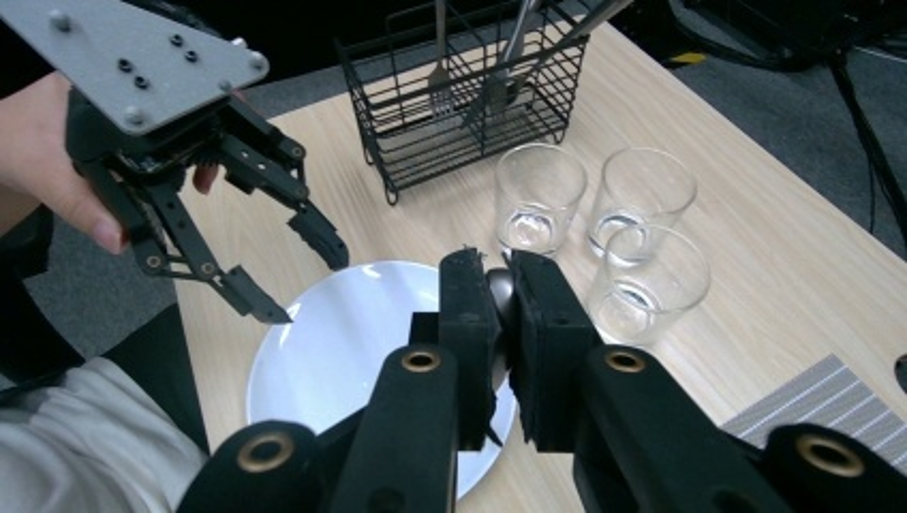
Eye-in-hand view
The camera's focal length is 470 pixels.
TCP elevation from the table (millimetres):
266
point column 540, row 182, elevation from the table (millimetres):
43
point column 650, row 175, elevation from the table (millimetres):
61
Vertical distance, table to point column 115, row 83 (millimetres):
265
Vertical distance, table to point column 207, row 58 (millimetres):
259
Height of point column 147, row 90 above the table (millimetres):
260
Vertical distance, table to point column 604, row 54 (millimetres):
0
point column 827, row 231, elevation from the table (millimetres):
0
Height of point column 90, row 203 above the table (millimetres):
199
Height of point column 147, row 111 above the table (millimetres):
257
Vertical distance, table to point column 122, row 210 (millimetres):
207
